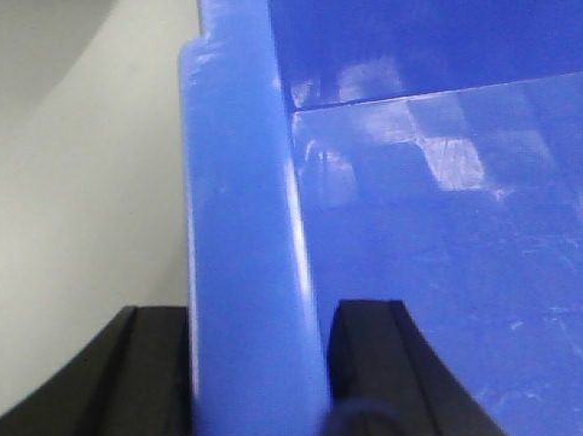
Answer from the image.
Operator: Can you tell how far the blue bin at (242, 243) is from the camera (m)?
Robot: 0.120 meters
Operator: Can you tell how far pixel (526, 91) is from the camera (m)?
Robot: 0.326 meters
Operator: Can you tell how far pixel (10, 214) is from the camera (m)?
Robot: 1.160 meters
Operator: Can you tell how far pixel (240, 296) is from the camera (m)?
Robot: 0.115 meters
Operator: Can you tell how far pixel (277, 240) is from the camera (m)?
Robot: 0.121 meters
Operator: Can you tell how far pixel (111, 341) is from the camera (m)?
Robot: 0.100 meters
